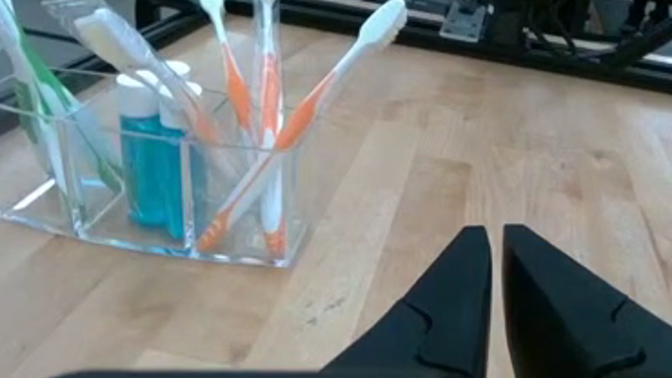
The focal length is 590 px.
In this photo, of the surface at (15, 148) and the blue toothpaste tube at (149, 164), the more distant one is the surface at (15, 148).
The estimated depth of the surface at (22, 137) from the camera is 0.402 m.
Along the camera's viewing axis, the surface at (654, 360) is 0.056 m out.
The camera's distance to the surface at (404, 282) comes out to 0.352 m.
